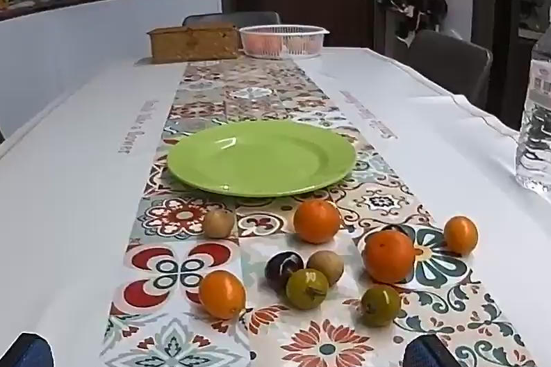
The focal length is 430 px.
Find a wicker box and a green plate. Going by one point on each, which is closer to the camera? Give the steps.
Wicker box: pixel (176, 43), depth ≈ 115.6 cm
Green plate: pixel (253, 159), depth ≈ 51.4 cm
Compare the depths: 51.4 < 115.6
Closer: green plate
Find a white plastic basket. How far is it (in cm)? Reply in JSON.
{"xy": [273, 43], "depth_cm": 114.0}
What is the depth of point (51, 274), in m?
0.344
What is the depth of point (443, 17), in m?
1.973
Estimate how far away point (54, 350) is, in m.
0.268
